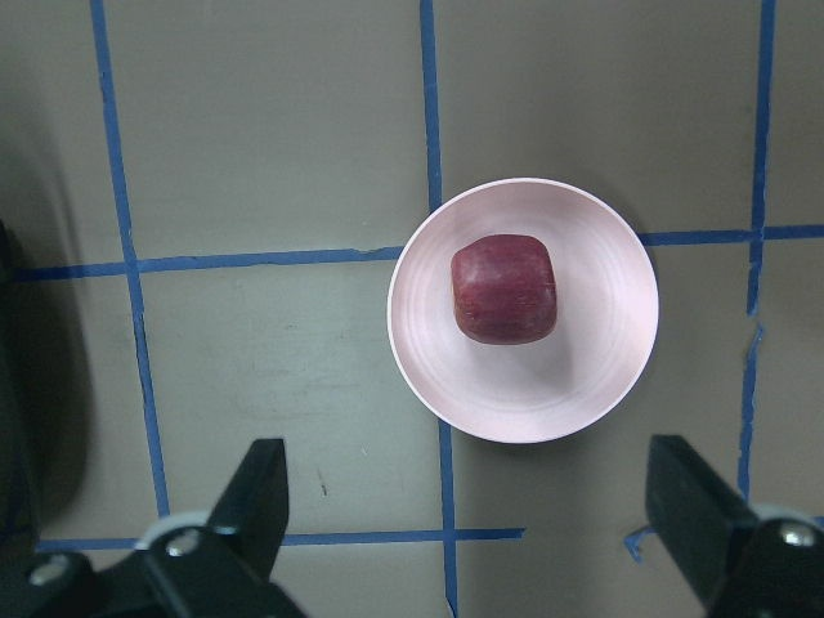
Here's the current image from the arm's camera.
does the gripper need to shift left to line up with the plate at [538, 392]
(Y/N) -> N
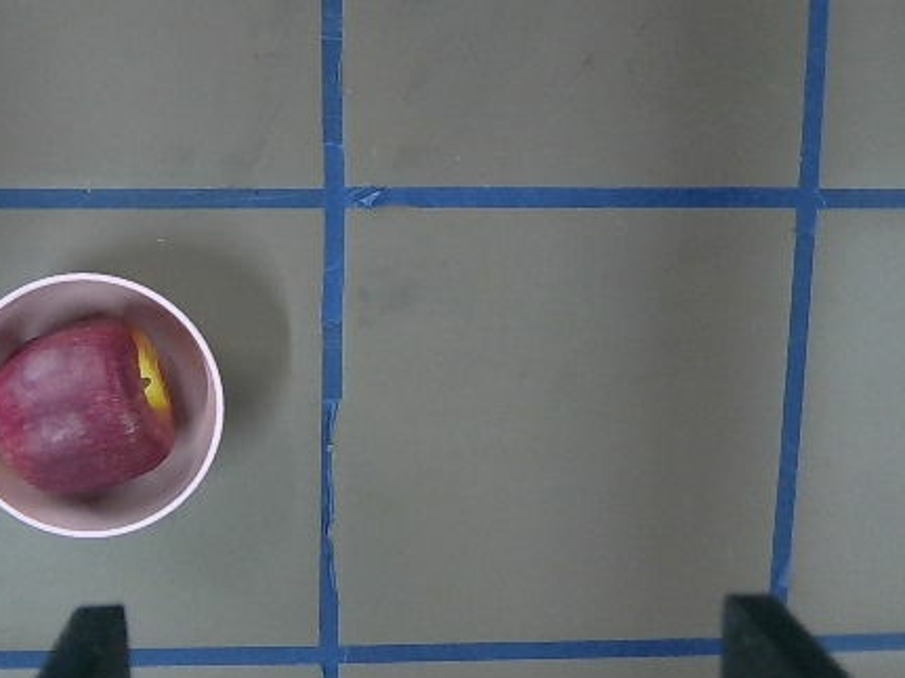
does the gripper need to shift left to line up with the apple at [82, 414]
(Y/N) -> Y
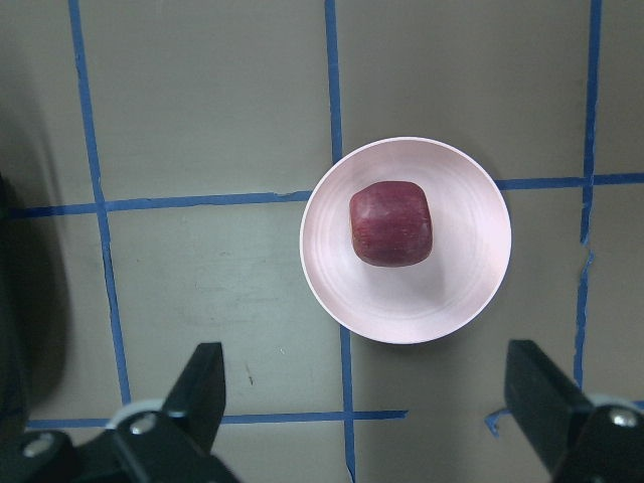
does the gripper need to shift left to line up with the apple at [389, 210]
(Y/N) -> N
